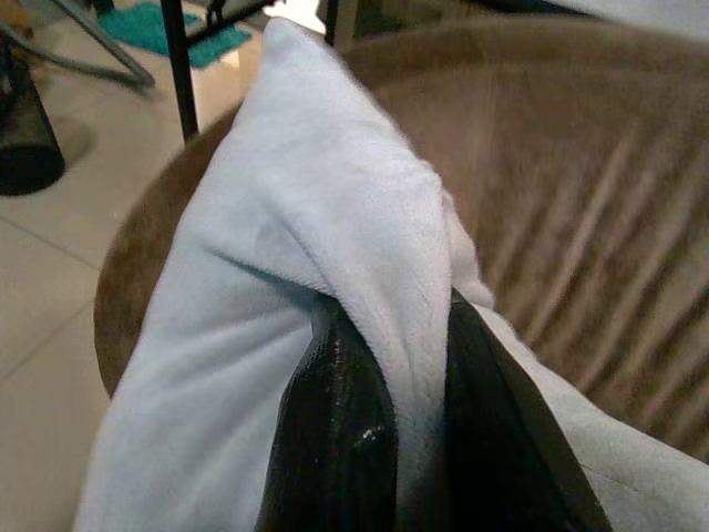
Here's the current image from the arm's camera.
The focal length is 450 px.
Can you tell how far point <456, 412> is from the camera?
0.06 m
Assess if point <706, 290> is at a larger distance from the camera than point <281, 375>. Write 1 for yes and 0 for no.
1
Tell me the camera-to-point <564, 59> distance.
0.36 m
